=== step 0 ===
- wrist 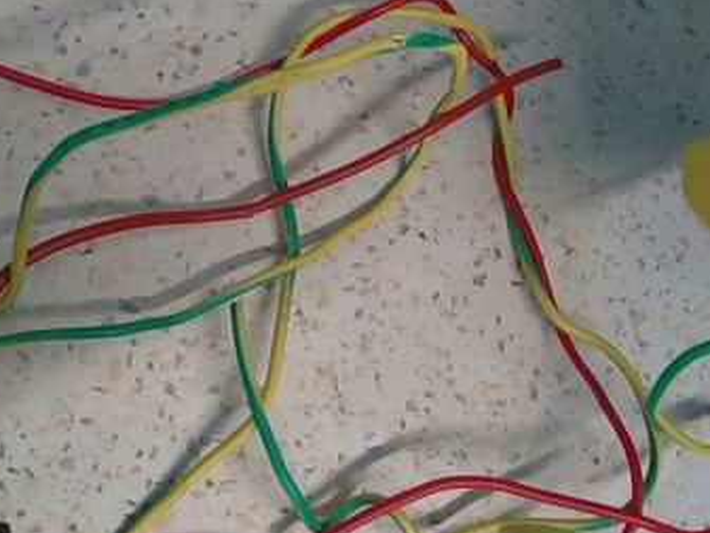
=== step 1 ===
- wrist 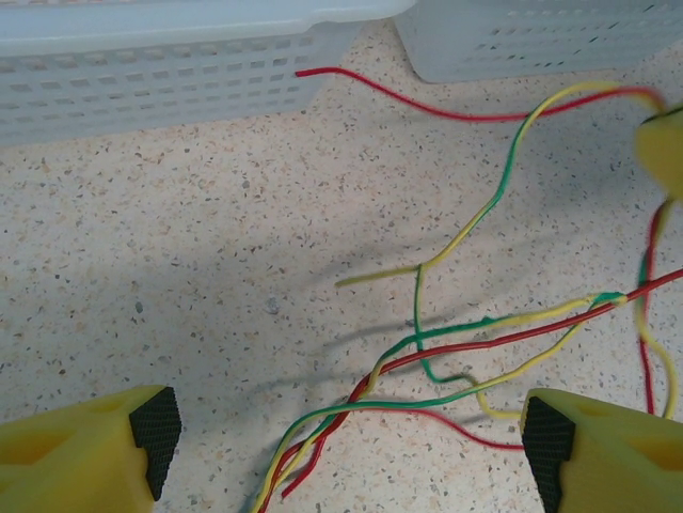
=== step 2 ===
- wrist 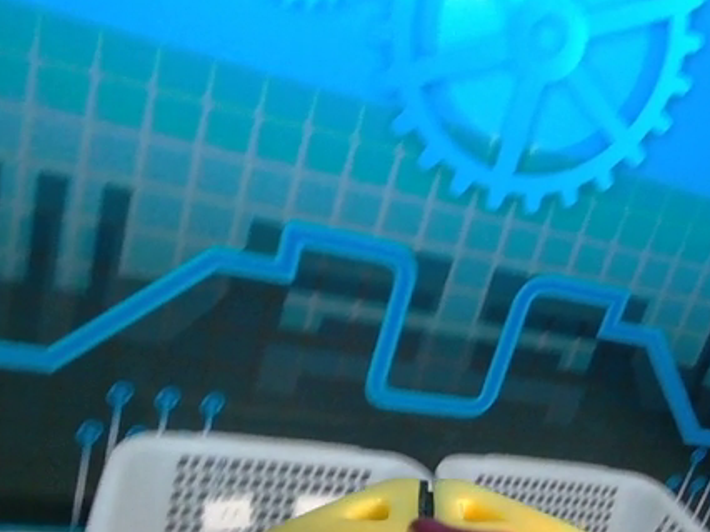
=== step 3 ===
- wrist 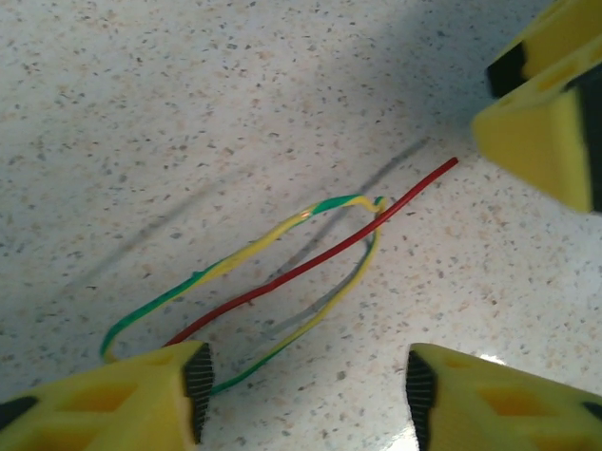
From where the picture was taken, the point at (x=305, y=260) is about 0.161 m away.
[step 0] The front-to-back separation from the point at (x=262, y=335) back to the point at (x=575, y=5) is 0.058 m.
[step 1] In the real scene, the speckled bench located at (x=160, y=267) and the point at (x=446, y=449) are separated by 0.168 m, point to point.
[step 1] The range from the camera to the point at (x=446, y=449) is 0.202 m.
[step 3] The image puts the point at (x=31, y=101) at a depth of 0.164 m.
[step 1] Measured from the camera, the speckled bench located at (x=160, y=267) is 0.208 m away.
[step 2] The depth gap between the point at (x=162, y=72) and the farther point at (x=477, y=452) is 0.160 m.
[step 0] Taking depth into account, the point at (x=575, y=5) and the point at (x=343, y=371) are 0.136 m apart.
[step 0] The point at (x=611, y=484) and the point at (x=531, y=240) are 0.073 m apart.
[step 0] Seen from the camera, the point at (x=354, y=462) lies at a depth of 0.208 m.
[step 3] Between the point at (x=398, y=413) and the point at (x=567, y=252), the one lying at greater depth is the point at (x=567, y=252).
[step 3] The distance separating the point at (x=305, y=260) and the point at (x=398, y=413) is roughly 0.073 m.
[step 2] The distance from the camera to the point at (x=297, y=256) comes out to 0.535 m.
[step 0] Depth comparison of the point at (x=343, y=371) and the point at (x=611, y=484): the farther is the point at (x=611, y=484).
